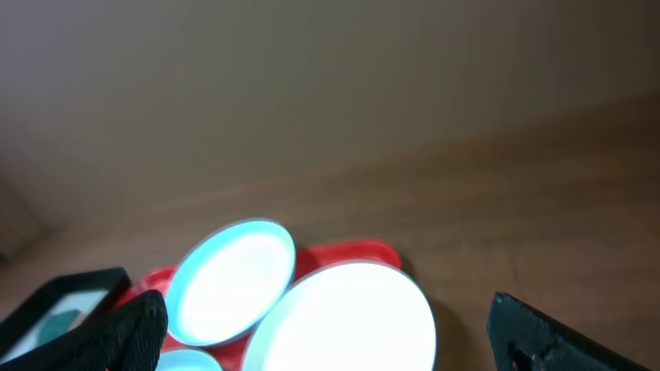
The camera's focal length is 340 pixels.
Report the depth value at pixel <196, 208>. Its depth is about 70.5 cm.
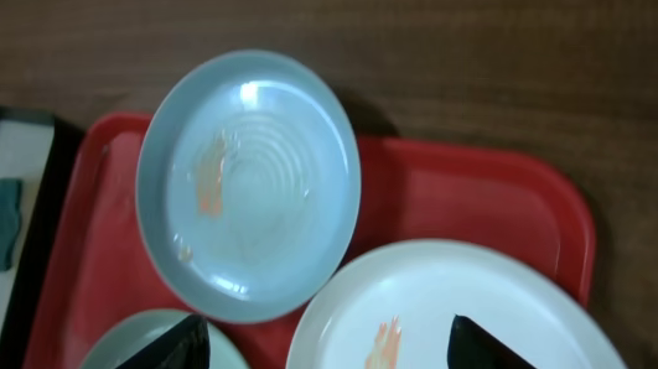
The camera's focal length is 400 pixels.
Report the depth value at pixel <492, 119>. Its depth is about 25.1 cm.
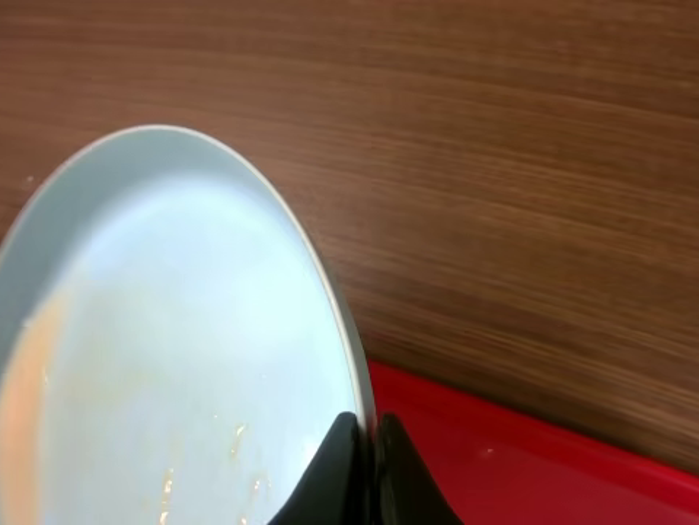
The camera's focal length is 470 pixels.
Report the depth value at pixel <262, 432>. Its depth is about 11.3 cm.
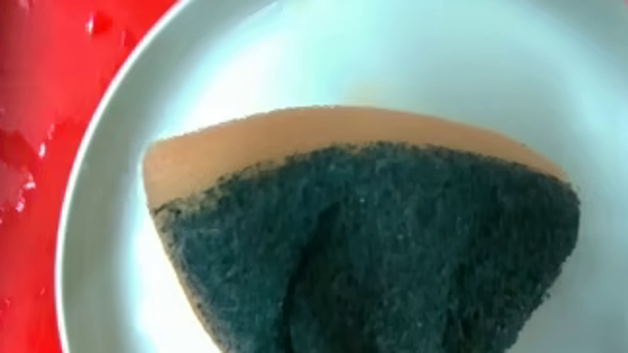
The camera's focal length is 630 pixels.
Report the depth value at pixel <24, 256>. Its depth is about 16.5 cm.
